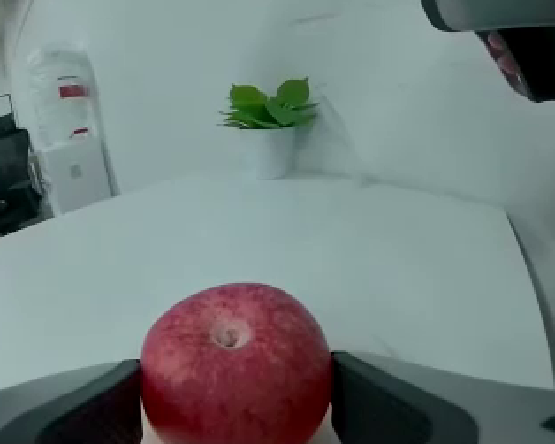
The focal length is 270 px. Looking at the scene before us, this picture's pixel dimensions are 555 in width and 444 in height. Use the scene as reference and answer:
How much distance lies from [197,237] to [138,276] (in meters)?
0.09

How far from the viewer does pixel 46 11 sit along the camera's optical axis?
113.5cm

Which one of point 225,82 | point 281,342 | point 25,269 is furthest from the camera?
point 225,82

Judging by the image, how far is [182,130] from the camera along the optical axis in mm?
764

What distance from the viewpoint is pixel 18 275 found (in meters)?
0.21

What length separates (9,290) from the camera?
0.18 metres

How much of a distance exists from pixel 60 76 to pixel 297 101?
118.7cm

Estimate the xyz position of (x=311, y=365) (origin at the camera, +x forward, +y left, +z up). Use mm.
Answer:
(75, -11, -43)

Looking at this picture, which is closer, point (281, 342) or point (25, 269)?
point (281, 342)

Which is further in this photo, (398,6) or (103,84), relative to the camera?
(103,84)

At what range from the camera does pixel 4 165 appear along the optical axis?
1.33 meters

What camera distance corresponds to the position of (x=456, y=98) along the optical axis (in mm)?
377

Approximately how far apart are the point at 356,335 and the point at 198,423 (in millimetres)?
143

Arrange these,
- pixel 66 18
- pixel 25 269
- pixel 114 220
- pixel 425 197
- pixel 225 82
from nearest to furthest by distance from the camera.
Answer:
pixel 25 269, pixel 114 220, pixel 425 197, pixel 225 82, pixel 66 18

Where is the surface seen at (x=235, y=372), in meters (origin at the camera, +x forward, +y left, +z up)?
(0.065, 0.010, -0.040)

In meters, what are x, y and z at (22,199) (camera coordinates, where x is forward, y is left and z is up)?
(1.321, 1.723, 0.179)

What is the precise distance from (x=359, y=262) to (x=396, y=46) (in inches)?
14.98

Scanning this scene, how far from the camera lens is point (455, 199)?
0.42 metres

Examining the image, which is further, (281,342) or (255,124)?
(255,124)

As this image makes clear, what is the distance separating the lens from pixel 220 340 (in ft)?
0.25

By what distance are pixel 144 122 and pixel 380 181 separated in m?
0.83

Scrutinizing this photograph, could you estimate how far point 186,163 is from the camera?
2.641ft

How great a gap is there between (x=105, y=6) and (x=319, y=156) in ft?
3.60
